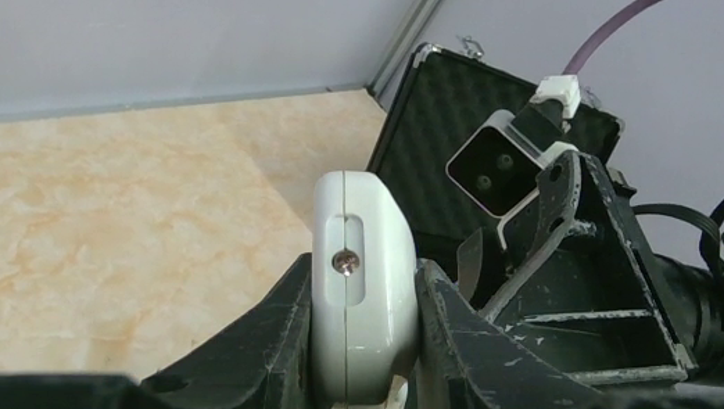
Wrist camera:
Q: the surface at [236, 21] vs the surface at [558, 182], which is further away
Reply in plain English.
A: The surface at [236, 21], I'd say.
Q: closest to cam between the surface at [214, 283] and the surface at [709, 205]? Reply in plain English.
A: The surface at [214, 283] is in front.
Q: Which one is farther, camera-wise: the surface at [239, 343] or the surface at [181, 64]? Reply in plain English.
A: My answer is the surface at [181, 64].
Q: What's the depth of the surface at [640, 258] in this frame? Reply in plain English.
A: The depth is 22.6 centimetres.
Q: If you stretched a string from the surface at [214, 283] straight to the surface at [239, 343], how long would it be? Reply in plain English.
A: The distance is about 47.8 centimetres.
